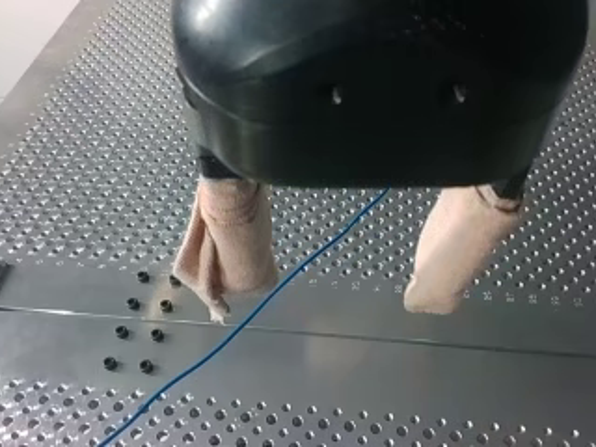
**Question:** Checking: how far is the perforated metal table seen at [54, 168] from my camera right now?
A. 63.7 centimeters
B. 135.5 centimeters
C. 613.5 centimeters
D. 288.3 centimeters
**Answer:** A

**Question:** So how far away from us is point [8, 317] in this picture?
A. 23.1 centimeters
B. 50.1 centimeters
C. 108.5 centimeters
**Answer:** B

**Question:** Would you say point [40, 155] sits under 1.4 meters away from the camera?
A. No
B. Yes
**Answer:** B

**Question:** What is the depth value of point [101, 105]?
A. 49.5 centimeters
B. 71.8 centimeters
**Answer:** B

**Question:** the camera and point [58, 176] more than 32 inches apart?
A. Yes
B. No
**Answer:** B

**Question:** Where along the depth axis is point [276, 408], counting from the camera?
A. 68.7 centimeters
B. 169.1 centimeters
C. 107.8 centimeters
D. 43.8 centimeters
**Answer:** D

